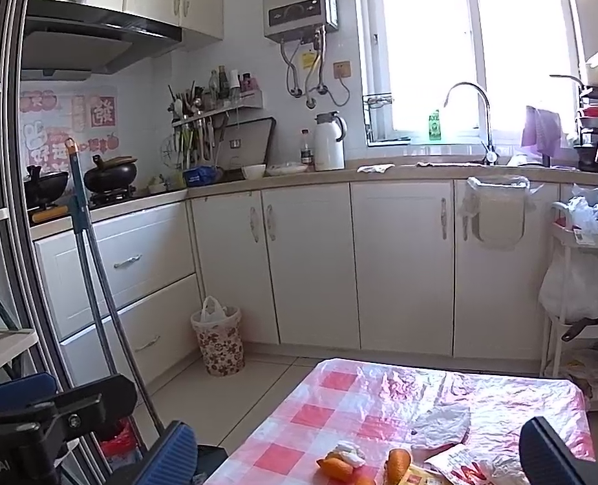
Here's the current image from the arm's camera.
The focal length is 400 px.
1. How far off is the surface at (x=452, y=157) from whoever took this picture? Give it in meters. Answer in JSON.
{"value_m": 1.74}
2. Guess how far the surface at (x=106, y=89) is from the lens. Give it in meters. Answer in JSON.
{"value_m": 1.88}
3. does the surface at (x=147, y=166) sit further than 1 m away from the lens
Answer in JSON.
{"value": true}
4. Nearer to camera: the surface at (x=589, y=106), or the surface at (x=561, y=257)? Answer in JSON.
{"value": "surface at (x=561, y=257)"}
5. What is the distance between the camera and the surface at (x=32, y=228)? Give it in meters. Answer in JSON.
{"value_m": 1.04}
